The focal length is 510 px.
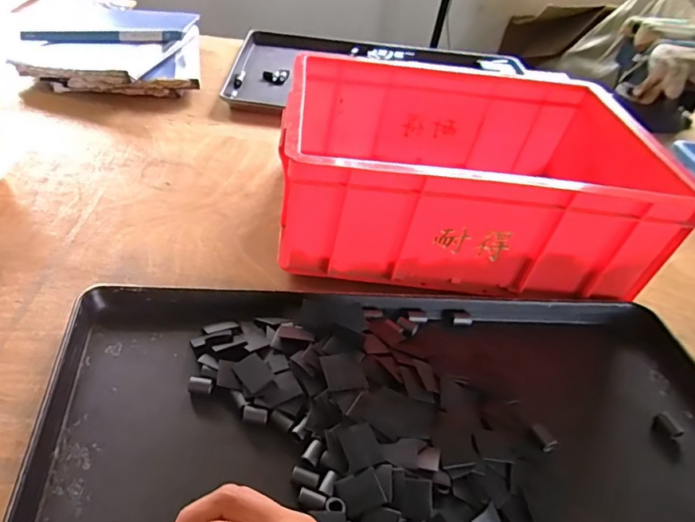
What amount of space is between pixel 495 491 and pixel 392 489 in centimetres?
9.2

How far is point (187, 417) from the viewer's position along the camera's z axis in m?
0.410

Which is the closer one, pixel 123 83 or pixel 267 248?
pixel 267 248

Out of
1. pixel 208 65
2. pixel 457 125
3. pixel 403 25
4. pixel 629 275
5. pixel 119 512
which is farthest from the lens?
pixel 403 25

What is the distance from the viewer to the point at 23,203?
58.2 cm

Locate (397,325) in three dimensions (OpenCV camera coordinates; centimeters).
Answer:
(4.6, 6.6, 52.7)

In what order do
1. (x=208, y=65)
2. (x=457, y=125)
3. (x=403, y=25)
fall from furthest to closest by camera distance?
(x=403, y=25) → (x=208, y=65) → (x=457, y=125)

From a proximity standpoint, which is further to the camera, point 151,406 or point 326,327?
point 326,327

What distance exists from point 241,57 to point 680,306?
0.856m

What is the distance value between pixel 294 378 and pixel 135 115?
0.602 meters

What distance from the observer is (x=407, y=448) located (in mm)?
398

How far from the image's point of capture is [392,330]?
51.9 centimetres

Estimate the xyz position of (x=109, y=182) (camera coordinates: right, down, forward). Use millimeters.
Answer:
(-329, -108, 657)

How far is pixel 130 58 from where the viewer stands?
89.9cm

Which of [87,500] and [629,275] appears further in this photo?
[629,275]

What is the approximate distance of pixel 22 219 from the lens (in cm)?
56.3

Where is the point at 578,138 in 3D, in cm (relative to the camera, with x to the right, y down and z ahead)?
(30.5, -16.6, 77.0)

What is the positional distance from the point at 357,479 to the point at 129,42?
878 millimetres

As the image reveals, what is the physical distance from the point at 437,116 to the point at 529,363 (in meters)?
0.385

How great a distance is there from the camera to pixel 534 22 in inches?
103.85

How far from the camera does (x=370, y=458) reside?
15.20 inches

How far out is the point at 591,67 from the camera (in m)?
2.396

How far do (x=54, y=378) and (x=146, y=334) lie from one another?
0.099 m
